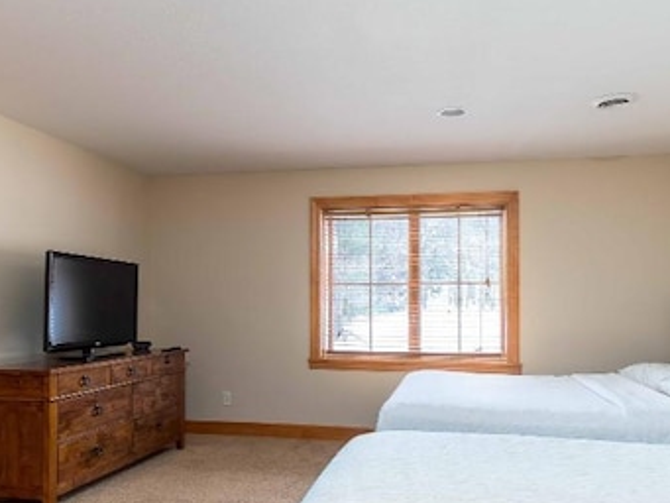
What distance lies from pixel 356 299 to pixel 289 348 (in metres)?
0.74

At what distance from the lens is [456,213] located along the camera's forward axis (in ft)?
16.7

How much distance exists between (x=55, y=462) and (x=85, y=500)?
0.39 m

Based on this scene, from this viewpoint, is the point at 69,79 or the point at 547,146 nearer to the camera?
the point at 69,79

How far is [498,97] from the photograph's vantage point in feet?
11.3

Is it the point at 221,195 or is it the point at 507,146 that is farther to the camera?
the point at 221,195

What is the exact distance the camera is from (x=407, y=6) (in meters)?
2.43

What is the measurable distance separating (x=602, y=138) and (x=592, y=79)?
1259 millimetres

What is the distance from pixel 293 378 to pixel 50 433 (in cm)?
226

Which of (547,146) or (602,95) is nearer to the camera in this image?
(602,95)

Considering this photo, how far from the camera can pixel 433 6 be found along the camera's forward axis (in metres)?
2.42

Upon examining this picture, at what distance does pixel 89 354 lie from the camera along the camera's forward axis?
3.99 meters

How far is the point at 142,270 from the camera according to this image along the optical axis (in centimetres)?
548

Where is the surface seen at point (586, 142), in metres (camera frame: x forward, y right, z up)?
(4.41, 1.84, 0.78)

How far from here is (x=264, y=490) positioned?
12.2ft

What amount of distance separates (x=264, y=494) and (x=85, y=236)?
247cm

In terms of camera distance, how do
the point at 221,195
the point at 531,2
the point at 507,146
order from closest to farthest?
the point at 531,2 < the point at 507,146 < the point at 221,195

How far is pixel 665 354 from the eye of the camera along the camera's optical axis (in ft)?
15.3

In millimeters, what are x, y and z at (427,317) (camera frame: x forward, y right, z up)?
(5108, 799, -585)

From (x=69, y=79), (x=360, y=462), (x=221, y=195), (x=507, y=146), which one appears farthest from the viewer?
(x=221, y=195)

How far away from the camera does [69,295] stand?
3.89 metres

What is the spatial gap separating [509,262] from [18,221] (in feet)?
12.1

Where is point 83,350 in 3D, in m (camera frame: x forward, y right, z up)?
(3.99, -1.72, -0.69)
